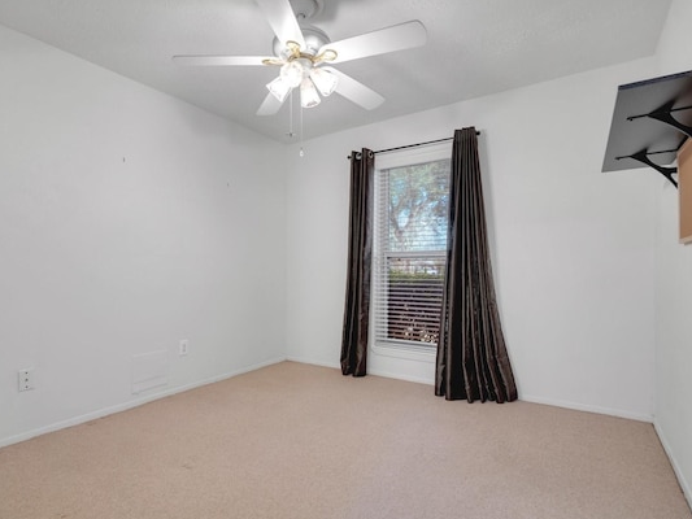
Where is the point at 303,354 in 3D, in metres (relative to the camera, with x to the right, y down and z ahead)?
(-0.47, 1.02, 4.24)

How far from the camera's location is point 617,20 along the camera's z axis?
236cm

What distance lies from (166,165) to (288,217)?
1.51 m

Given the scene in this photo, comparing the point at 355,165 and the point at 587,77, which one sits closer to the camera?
the point at 587,77

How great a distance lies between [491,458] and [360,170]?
8.57ft

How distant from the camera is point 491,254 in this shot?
10.8ft

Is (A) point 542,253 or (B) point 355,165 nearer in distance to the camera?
(A) point 542,253

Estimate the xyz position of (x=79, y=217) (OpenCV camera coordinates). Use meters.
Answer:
(-1.77, -0.28, 2.55)

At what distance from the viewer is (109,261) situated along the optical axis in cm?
272

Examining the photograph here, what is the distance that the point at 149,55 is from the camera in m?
2.56

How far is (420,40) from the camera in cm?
180

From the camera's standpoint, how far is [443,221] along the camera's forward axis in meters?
3.55

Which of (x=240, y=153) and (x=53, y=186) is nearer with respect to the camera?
(x=53, y=186)

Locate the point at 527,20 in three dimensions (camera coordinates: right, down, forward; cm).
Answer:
(102, -135, 235)

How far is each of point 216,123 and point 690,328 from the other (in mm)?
3523

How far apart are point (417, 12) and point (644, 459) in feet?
8.76

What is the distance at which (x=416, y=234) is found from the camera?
3.70 m

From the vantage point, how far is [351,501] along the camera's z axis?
171 centimetres

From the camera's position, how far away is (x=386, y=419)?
267 centimetres

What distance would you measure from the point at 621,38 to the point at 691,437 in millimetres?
2233

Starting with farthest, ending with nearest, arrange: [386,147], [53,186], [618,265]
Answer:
[386,147]
[618,265]
[53,186]

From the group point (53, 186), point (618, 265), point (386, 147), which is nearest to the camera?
point (53, 186)

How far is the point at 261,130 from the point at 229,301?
1.73 meters
